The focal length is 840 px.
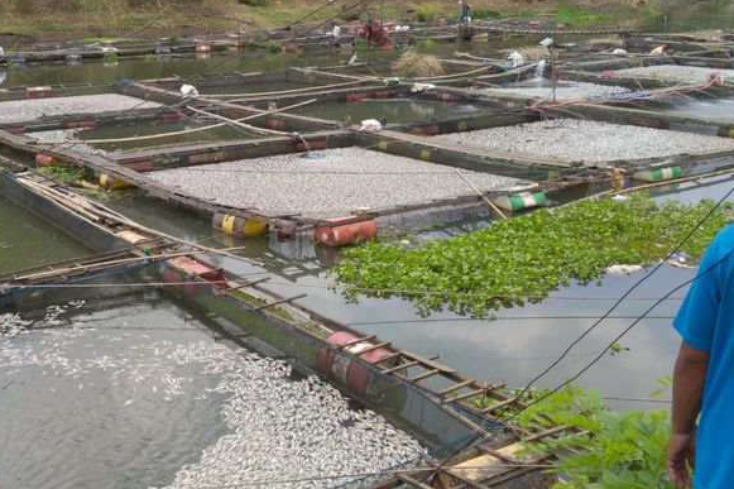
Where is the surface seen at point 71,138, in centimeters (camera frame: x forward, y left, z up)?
(1225, 429, 154)

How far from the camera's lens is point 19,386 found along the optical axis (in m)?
5.34

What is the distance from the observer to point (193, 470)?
4.43 meters

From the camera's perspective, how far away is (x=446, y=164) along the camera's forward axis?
34.6ft

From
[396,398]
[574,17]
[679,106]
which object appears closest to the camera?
[396,398]

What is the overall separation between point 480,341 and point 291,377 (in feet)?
4.61

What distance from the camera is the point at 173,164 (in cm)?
1064

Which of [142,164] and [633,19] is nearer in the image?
[142,164]

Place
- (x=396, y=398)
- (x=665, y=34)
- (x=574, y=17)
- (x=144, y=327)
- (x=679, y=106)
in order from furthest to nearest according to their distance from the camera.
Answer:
(x=574, y=17) > (x=665, y=34) > (x=679, y=106) > (x=144, y=327) > (x=396, y=398)

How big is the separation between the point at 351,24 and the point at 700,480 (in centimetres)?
2842

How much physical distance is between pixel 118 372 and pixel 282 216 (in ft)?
8.49

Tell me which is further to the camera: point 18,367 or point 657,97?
point 657,97

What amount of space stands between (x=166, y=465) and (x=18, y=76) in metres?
16.7

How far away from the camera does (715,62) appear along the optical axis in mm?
19183

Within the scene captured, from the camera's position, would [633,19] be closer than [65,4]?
No

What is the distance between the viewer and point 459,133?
12.5 metres

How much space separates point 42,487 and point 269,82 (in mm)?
14538

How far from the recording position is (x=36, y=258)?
7804mm

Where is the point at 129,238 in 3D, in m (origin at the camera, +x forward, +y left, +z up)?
(7.34, 2.06, 0.06)

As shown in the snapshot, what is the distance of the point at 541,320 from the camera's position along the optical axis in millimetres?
6276

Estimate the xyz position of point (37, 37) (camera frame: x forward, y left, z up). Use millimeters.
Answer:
(24140, 9421, 5920)

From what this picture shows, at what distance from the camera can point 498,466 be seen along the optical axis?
12.8 ft

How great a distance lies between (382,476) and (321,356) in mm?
1361
